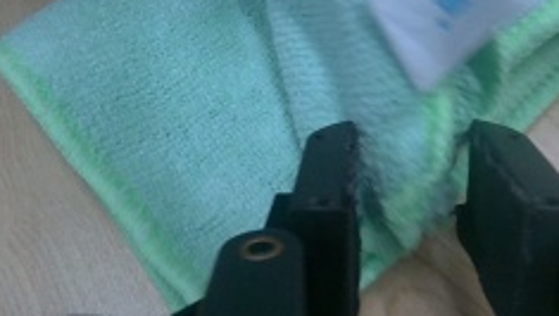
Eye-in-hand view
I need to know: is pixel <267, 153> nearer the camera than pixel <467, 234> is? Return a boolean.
false
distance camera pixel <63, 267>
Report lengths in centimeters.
~14.7 cm
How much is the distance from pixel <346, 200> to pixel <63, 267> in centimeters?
~10.1 cm
